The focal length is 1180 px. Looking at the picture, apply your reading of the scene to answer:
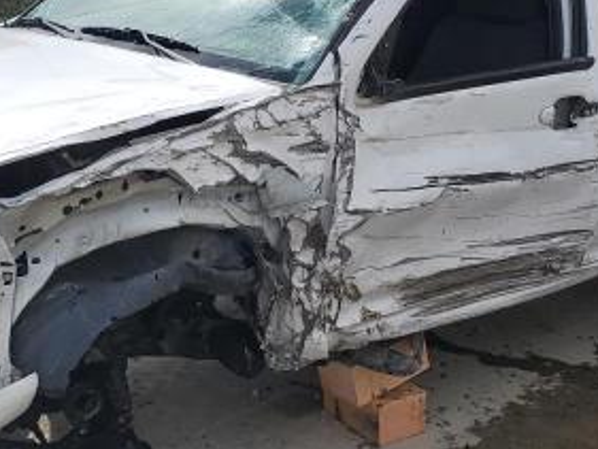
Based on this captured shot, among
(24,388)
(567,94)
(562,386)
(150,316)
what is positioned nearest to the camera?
(24,388)

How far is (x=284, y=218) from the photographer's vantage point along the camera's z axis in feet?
11.4

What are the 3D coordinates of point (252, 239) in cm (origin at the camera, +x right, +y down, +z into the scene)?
(-14, 4, 348)

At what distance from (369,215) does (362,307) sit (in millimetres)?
317

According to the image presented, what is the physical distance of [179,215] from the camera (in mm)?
3243

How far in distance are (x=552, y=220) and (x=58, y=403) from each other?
196cm

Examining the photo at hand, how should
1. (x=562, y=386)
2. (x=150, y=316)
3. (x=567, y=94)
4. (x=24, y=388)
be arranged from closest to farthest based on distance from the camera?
1. (x=24, y=388)
2. (x=150, y=316)
3. (x=567, y=94)
4. (x=562, y=386)

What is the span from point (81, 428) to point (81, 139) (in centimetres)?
100

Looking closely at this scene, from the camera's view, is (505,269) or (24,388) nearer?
(24,388)

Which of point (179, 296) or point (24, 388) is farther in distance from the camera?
point (179, 296)

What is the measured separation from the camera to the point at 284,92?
3.39 metres

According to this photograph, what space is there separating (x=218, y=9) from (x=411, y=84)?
707mm

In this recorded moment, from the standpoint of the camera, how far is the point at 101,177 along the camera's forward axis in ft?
9.72

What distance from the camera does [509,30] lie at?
4347mm

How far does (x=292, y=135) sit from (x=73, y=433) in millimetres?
1099

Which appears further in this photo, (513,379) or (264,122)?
(513,379)

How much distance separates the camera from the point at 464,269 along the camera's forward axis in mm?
4038

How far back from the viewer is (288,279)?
3.52m

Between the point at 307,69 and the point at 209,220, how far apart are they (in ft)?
1.85

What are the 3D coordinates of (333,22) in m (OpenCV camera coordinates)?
(0.10, -0.62, 3.64)

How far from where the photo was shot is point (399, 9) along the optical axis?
12.0 ft

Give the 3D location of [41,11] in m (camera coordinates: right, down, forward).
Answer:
(-0.98, -0.81, 4.49)

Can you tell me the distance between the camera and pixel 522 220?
13.6 ft
